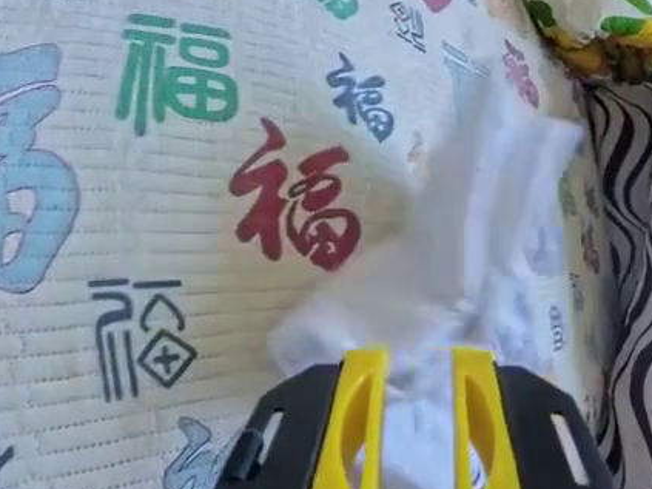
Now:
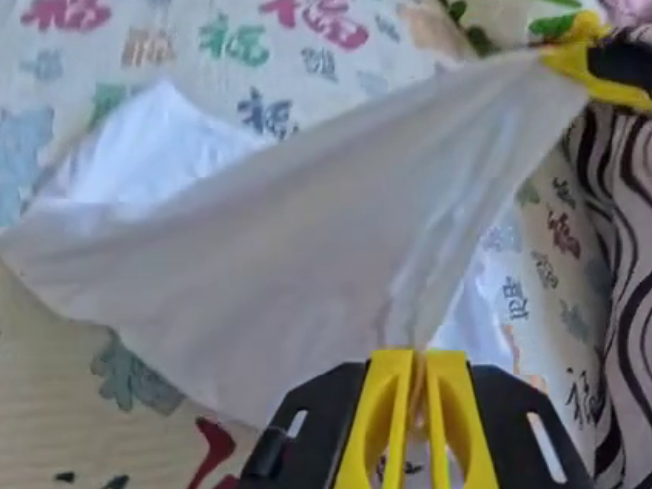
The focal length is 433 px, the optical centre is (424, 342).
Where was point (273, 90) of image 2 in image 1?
[364, 58]
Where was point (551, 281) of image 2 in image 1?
[580, 302]
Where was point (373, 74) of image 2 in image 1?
[456, 49]
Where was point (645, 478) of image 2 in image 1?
out of view
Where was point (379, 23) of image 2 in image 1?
out of view
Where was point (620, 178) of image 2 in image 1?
out of view
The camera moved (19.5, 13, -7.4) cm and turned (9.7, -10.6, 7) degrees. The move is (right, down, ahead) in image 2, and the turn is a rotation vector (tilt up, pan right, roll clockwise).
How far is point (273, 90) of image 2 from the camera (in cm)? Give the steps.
Match in image 1: (364, 58)
Lens distortion: too large to triangulate
Depth ≈ 52.6 cm
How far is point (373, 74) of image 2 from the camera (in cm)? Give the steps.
Match in image 1: (456, 49)
Lens distortion: too large to triangulate
Depth ≈ 67.0 cm
